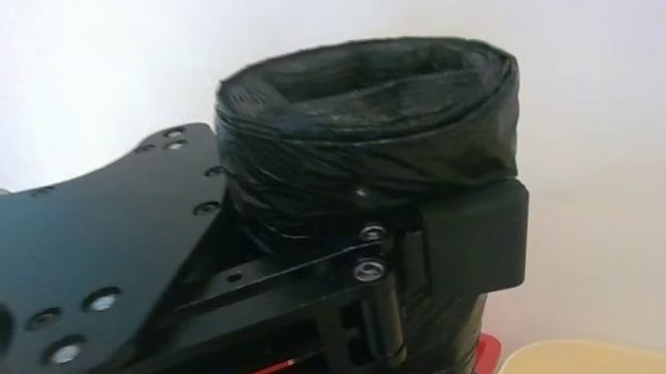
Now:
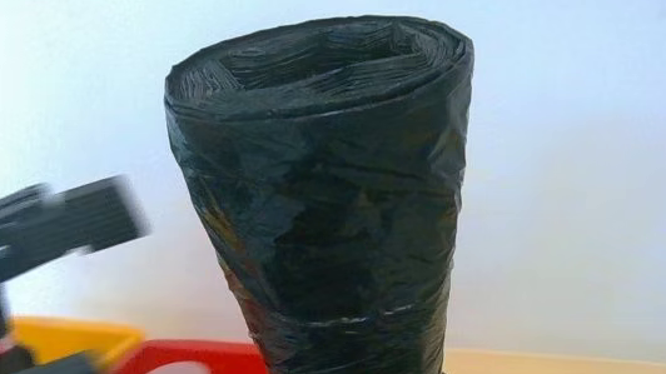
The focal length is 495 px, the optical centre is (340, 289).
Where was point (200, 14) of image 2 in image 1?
out of view
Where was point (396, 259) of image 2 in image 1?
on the gripper
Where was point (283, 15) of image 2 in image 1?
out of view
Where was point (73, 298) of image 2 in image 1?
hidden
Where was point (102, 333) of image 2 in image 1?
hidden
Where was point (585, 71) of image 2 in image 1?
out of view
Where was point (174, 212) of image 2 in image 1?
hidden
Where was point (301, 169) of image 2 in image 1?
on the gripper
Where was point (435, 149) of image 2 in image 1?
on the gripper
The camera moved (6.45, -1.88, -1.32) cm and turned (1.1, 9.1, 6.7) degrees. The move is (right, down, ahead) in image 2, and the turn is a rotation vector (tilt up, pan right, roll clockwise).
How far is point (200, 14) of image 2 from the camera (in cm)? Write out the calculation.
Match in image 1: out of view, so can't triangulate
Depth ≈ 33.8 cm
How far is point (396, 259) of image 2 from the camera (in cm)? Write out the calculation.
Match in image 1: it moves with the camera, so can't triangulate
Depth ≈ 9.0 cm
